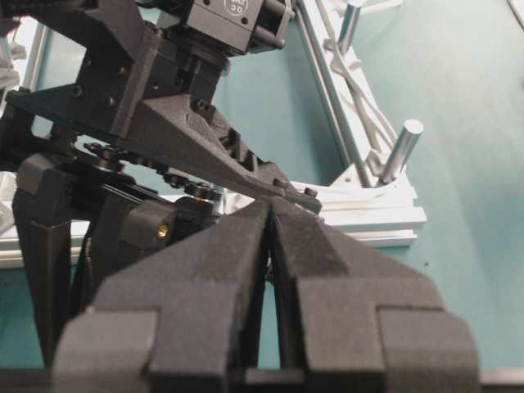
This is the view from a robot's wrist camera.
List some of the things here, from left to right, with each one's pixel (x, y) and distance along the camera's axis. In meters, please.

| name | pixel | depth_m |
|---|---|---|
| silver metal rod | [34, 61] | 0.440 |
| silver metal rod | [352, 12] | 0.423 |
| silver metal rod | [402, 150] | 0.336 |

